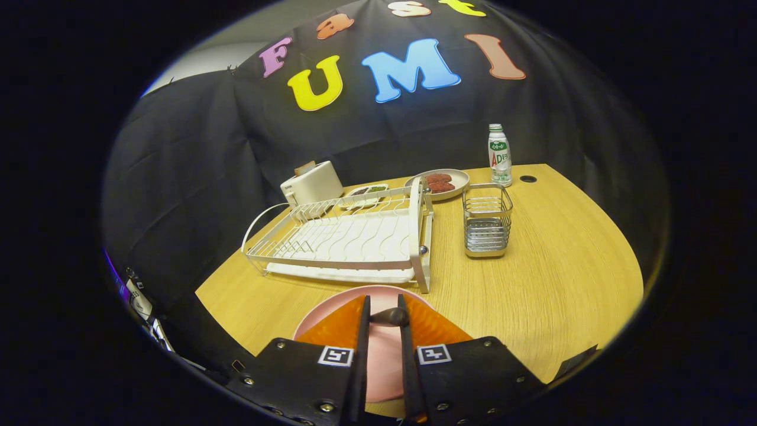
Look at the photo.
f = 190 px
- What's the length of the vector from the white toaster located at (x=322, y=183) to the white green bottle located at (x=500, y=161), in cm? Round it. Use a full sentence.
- The white toaster located at (x=322, y=183) and the white green bottle located at (x=500, y=161) are 57 cm apart.
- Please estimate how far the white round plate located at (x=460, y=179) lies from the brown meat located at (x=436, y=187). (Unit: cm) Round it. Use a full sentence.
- Going straight from the white round plate located at (x=460, y=179) to the brown meat located at (x=436, y=187) covers 10 cm.
